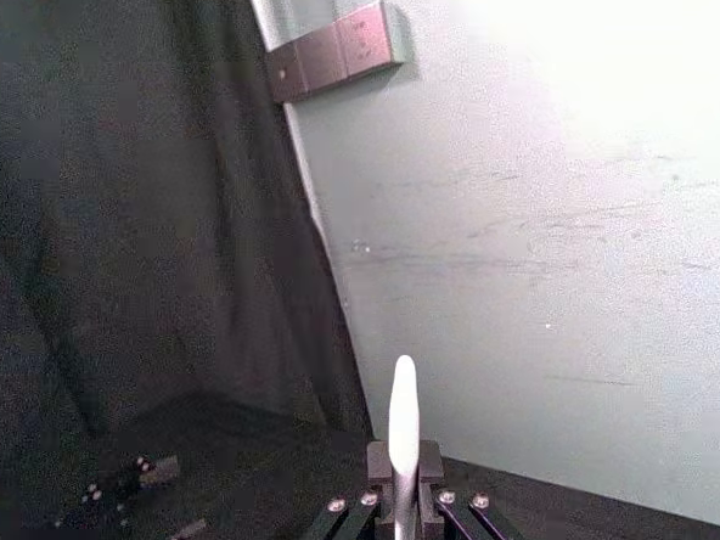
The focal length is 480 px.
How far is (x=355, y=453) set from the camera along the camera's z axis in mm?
600

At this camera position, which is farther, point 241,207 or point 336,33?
point 241,207

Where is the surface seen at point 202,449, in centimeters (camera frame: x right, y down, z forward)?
(-22.9, 26.1, 69.5)

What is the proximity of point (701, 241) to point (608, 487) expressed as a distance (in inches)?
17.09

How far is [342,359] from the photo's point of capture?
0.985m

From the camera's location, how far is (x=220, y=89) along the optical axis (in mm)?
849

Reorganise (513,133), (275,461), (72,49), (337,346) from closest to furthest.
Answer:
(275,461)
(513,133)
(72,49)
(337,346)

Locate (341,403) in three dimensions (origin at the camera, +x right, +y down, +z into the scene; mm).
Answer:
(-39, 280, 1005)

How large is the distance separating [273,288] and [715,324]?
0.720 meters

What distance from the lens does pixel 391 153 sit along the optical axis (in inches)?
32.25

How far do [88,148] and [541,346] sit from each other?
783 mm

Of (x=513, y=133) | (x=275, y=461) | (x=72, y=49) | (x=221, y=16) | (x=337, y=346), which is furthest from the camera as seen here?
(x=337, y=346)

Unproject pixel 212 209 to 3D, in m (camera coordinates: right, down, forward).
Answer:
(-0.267, -0.109, 0.873)

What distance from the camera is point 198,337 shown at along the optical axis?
903 millimetres

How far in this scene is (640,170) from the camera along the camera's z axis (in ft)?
1.988

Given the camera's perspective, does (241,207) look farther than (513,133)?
Yes

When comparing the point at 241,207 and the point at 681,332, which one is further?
the point at 241,207

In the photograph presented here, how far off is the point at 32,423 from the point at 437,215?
28.24 inches

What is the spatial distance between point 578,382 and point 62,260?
83.1 centimetres

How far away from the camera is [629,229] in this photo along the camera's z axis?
63.4 cm

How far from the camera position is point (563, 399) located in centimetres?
76.9

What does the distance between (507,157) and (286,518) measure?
22.06 inches

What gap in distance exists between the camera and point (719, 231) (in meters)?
0.575
